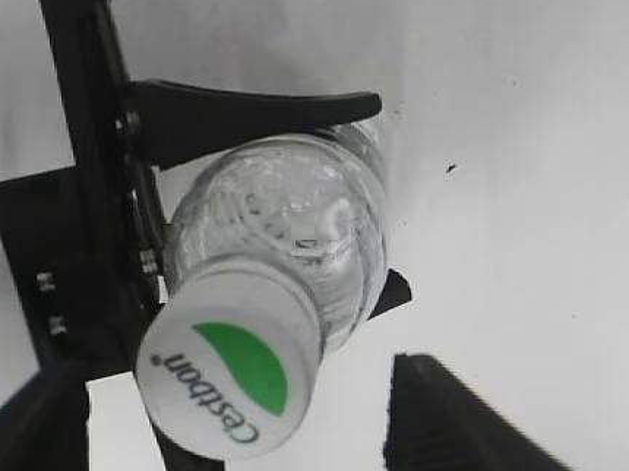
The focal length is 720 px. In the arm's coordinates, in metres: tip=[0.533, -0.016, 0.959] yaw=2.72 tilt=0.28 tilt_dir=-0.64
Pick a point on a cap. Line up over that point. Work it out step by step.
Cap: at (230, 356)
Where the gripper would land: (248, 395)
Gap right in the image ~ -0.003 m
Gap up in the image ~ 0.007 m
Image right, in the arm's axes = (cos(yaw), sin(yaw)) = (cos(2.72), sin(2.72)) = (-0.912, 0.409)
Image up, in the arm's axes = (-sin(yaw), cos(yaw)) = (-0.409, -0.912)
Move = gap right * image right + gap up * image up = -0.003 * (-0.912, 0.409) + 0.007 * (-0.409, -0.912) = (0.000, -0.008) m
Goal = tip + move = (0.533, -0.016) + (0.000, -0.008) = (0.533, -0.024) m
Distance to move = sqrt(0.000**2 + (-0.008)**2) = 0.008 m
Lined up already (within 0.02 m)? 0.008 < 0.02, so yes
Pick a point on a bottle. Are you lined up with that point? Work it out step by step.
Bottle: at (275, 243)
Where the gripper would land: (248, 395)
Gap right in the image ~ -0.007 m (measured parallel to the ground, though from here the point appears right of the landing spot)
Gap up in the image ~ 0.008 m
Image right, in the arm's axes = (cos(yaw), sin(yaw)) = (cos(2.72), sin(2.72)) = (-0.912, 0.409)
Image up, in the arm's axes = (-sin(yaw), cos(yaw)) = (-0.409, -0.912)
Move = gap right * image right + gap up * image up = -0.007 * (-0.912, 0.409) + 0.008 * (-0.409, -0.912) = (0.003, -0.010) m
Goal = tip + move = (0.533, -0.016) + (0.003, -0.010) = (0.536, -0.026) m
Distance to move = sqrt(0.003**2 + (-0.010)**2) = 0.010 m
Lined up (within 0.02 m)? 0.010 < 0.02, so yes
